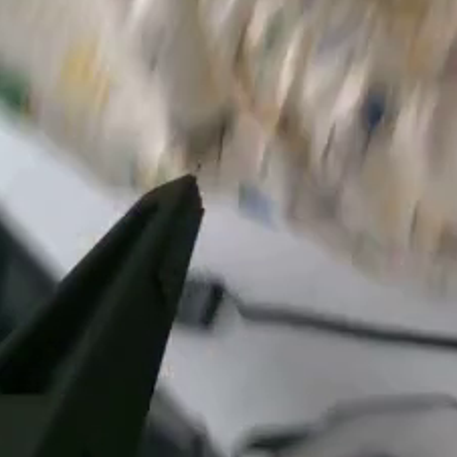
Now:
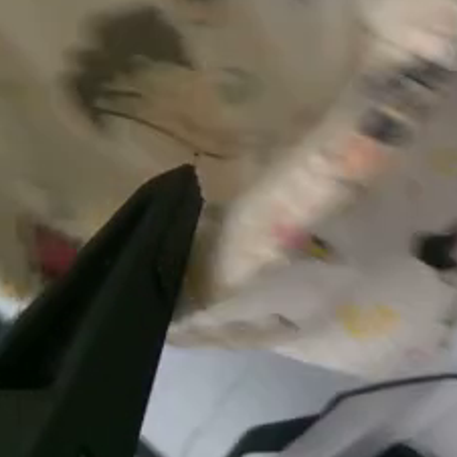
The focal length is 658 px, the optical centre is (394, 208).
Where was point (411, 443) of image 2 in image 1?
out of view
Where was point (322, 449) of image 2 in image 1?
out of view
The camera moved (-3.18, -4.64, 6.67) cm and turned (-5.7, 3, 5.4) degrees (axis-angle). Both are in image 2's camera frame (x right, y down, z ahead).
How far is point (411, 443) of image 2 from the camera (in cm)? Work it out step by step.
In image 1: out of view, so can't triangulate
Depth by eye ≈ 76.4 cm
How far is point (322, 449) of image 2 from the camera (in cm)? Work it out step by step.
In image 1: out of view, so can't triangulate
Depth by eye ≈ 77.9 cm
